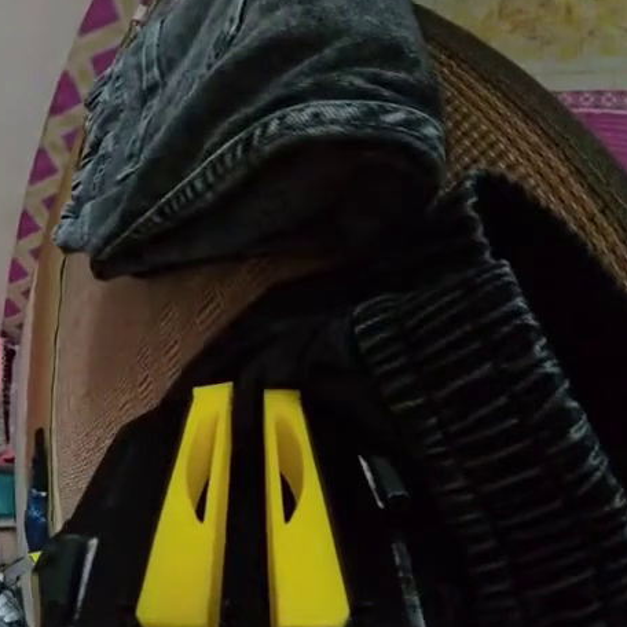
Is the surface at (389, 88) more remote from the camera than the surface at (3, 514)?
Answer:
No
need distance the surface at (389, 88) to the surface at (25, 244)
Measure in cm. A rough figure will do.
Answer:
320 cm
Where along the depth axis is the surface at (25, 244), counting from the camera, in cm? A rough figure will do.
Answer:
244 cm
I want to know how far the surface at (521, 121) is from the camera. Measure in cm. A rough figure will do.
Answer:
21 cm
What's the spatial distance between the surface at (521, 121) and the surface at (3, 514), in cm? A rough figure will do.
Answer:
430 cm
How far does the camera sit from the surface at (194, 112), in cm? A rough figure will do.
Answer:
24 cm
Calculate the distance from the surface at (17, 249) to the surface at (194, 112). Measure in cm. A rough figure will do.
Answer:
314 cm
